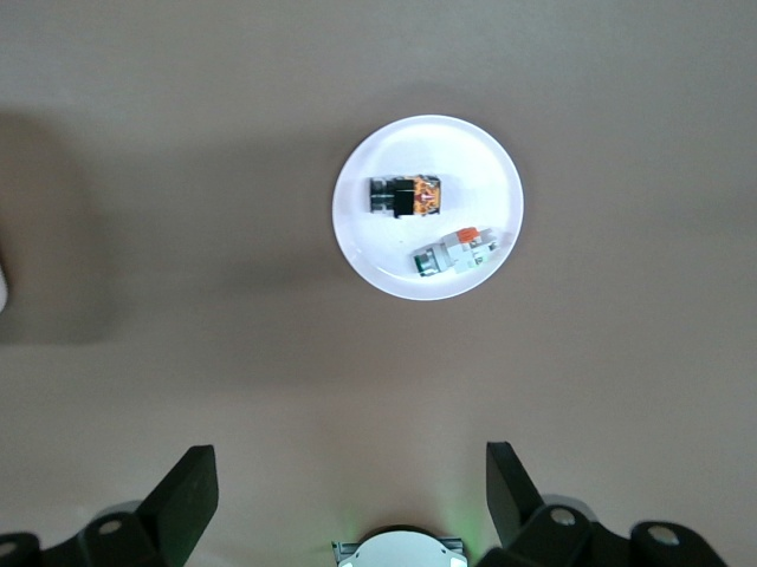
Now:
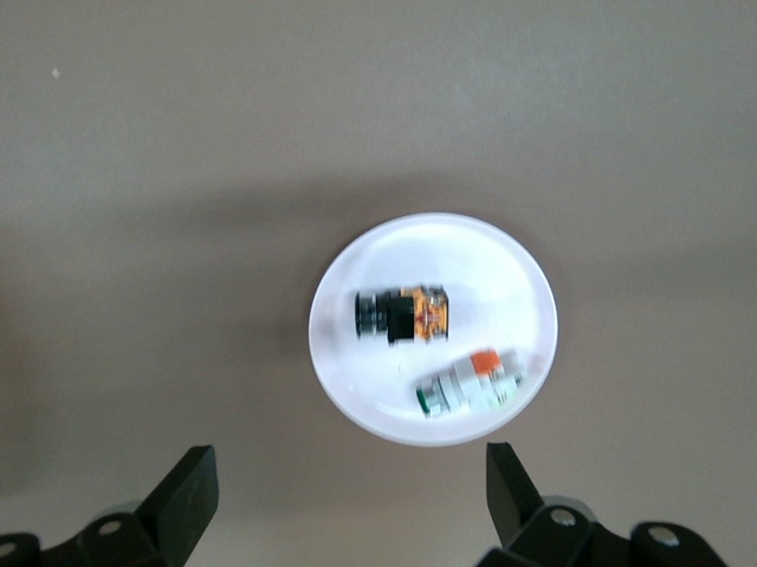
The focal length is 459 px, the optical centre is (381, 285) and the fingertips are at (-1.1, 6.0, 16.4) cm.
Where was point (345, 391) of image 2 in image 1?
[360, 258]
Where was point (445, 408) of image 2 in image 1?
[436, 270]
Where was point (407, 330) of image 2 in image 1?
[408, 208]
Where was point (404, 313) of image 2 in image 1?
[407, 193]
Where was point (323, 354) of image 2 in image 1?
[343, 228]
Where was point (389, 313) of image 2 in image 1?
[395, 194]
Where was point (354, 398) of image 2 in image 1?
[366, 262]
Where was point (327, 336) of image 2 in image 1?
[346, 213]
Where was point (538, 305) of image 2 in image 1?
[510, 193]
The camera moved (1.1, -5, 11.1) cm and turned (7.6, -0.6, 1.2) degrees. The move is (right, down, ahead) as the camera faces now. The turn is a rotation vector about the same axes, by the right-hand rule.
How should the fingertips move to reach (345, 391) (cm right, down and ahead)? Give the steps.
In image 1: (360, 258)
Lens distortion: small
Without the rotation = (360, 258) rotated by (-7.6, 0.6, -1.2) degrees = (365, 319)
Shift in y = 319 - 391 = -72 px
Pixels from centre = 319 - 285 = 34 px
Depth = (focal length * move down - pixels from centre * move ahead) / shift = (459 * (-5) - 34 * 11.1) / (-72) = (-2295 - 377.4) / (-72) = -2672.4 / (-72) = 37.1 cm
Right of the camera = (x - centre x) * depth / focal length = (345 - 381) * 37.1 / 459 = -2.9 cm
Down from the camera = (y - centre y) * depth / focal length = (391 - 285) * 37.1 / 459 = 8.6 cm
From the fingertips = (right, down, depth) - fingertips = (-2.9, 8.6, 37.1) - (-1.1, 6.0, 16.4) = (-1.8, 2.6, 20.7) cm
Between the fingers? no
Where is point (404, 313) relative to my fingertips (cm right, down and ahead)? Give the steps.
In image 1: (407, 193)
Lens distortion: small
Without the rotation = (407, 193) rotated by (-7.6, 0.6, -1.2) degrees = (410, 254)
Shift in y = 254 - 313 = -59 px
Pixels from centre = 254 - 285 = -31 px
Depth = (focal length * move down - pixels from centre * move ahead) / shift = (459 * (-5) - (-31) * 11.1) / (-59) = (-2295 - (-344.1)) / (-59) = -1950.9 / (-59) = 33.1 cm
Right of the camera = (x - centre x) * depth / focal length = (404 - 381) * 33.1 / 459 = 1.7 cm
Down from the camera = (y - centre y) * depth / focal length = (313 - 285) * 33.1 / 459 = 2.0 cm
From the fingertips = (right, down, depth) - fingertips = (1.7, 2.0, 33.1) - (-1.1, 6.0, 16.4) = (2.8, -4.0, 16.7) cm
Between the fingers? no
